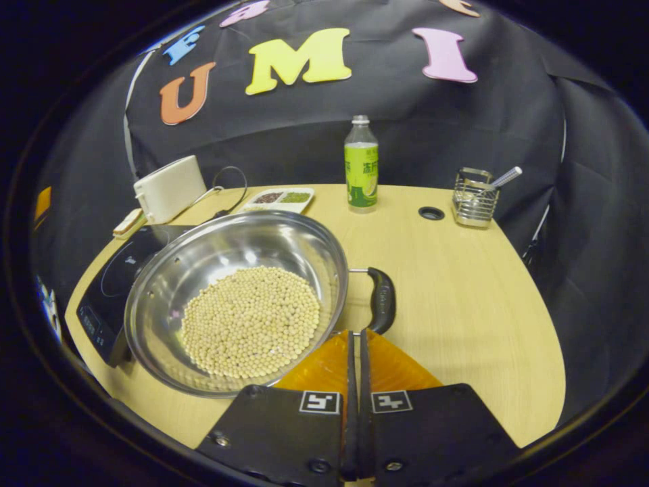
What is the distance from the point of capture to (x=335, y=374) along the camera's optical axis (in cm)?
8.9

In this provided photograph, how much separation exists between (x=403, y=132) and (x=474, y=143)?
224 mm

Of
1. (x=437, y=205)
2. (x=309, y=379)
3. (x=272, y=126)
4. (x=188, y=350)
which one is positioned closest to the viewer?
(x=309, y=379)

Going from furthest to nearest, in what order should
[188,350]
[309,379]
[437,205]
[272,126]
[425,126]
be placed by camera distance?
[272,126]
[425,126]
[437,205]
[188,350]
[309,379]

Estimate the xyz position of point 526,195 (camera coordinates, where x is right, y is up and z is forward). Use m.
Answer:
(0.687, 0.202, 0.485)

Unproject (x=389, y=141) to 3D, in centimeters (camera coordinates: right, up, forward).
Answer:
(18.3, 34.6, 55.9)

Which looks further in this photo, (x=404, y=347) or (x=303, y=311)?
(x=303, y=311)

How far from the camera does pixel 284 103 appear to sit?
0.544 metres

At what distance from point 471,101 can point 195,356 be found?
2.811 ft

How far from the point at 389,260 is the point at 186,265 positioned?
11.72 inches

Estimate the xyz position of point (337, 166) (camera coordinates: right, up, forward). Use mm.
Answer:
(36, 278, 648)

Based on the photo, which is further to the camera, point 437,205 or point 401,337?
point 437,205

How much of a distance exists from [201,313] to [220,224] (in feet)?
0.483

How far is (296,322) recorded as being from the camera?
0.214 meters

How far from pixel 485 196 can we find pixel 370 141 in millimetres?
241

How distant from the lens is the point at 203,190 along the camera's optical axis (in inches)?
25.57

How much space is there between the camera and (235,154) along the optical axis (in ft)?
2.237

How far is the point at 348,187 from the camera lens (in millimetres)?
413

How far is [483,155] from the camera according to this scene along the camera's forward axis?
0.485m

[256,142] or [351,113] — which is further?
[256,142]

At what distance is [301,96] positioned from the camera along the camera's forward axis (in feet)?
1.713

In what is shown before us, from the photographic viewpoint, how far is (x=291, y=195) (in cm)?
51.6

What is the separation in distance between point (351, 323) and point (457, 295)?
5.48 inches
